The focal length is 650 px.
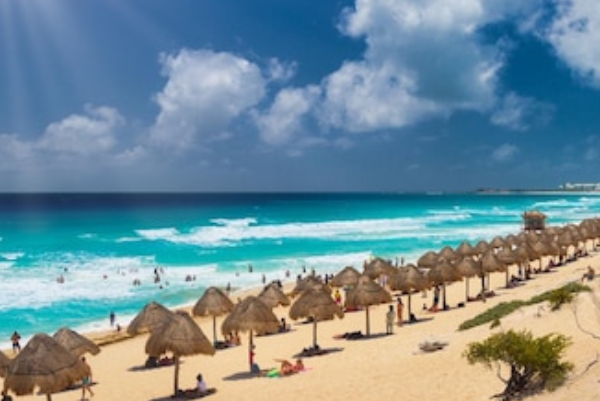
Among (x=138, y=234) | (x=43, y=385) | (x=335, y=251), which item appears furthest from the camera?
(x=138, y=234)

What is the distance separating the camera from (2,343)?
2634 cm

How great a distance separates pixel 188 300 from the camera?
34.1m

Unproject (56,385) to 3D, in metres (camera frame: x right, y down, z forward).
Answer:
(-4.71, 3.62, 13.26)

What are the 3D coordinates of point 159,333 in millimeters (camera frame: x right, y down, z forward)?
(-3274, 3155, 15758)

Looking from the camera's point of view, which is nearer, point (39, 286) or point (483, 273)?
point (483, 273)

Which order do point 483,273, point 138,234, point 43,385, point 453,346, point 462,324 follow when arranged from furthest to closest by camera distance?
point 138,234
point 483,273
point 462,324
point 453,346
point 43,385

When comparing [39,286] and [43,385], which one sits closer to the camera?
[43,385]

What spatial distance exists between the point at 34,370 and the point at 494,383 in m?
9.01

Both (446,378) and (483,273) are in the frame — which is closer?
(446,378)

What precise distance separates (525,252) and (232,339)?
50.9 ft

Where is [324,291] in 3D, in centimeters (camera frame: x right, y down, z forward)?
(82, 285, 2030)

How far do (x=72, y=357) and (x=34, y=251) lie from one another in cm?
4945

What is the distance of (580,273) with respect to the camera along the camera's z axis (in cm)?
3213

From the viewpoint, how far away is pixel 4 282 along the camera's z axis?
135ft

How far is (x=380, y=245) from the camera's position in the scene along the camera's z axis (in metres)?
56.9

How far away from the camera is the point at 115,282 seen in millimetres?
40442

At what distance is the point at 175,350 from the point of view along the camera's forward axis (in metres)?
15.4

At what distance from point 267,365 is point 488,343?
9142mm

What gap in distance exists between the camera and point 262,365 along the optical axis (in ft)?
62.6

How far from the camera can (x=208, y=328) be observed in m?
28.0

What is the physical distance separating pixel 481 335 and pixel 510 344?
6.36 metres

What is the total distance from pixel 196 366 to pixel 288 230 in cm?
5914
